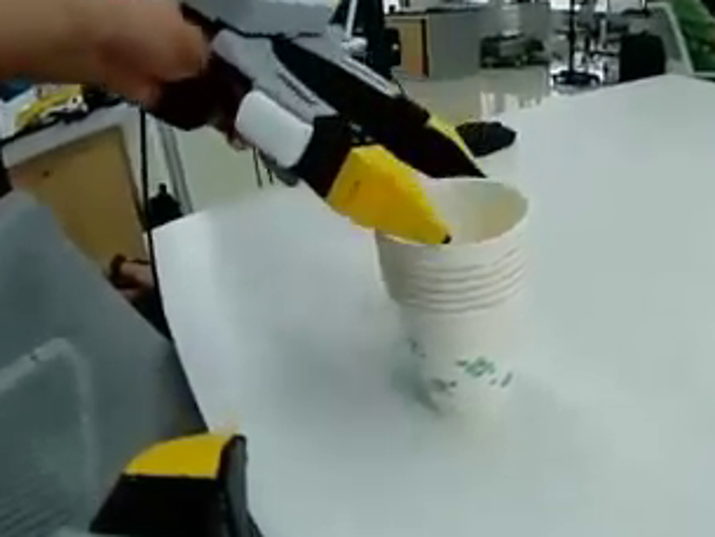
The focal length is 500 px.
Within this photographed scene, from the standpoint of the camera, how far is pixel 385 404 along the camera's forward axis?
11.18 inches

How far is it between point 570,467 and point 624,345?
0.104 metres

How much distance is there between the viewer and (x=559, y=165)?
548 mm

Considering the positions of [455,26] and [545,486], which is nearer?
[545,486]

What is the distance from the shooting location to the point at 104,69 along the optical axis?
0.234m

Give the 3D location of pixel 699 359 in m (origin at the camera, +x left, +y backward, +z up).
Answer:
(-0.205, -0.247, -0.064)

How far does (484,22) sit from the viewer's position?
15.152ft

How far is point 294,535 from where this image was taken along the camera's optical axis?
218mm

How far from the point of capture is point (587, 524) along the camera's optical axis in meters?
0.188

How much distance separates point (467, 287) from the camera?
0.198 metres

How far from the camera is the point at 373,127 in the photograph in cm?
25.9

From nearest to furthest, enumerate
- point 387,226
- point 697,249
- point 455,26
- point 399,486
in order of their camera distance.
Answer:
point 387,226 < point 399,486 < point 697,249 < point 455,26

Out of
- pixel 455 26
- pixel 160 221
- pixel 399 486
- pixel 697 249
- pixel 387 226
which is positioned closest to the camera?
pixel 387 226

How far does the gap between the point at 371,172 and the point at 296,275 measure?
251 millimetres

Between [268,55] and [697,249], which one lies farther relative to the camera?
[697,249]

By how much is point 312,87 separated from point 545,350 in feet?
0.694

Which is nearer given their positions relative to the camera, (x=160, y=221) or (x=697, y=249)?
(x=697, y=249)

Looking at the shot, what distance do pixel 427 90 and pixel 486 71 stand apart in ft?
3.225

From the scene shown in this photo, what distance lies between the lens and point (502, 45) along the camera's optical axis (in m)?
4.717

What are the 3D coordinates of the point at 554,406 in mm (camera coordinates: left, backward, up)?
(-106, -253, -81)

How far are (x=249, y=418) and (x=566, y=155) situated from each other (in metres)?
0.497

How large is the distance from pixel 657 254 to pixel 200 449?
0.380 metres

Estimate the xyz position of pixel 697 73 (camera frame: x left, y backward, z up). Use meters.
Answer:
(-1.376, -1.558, 0.804)
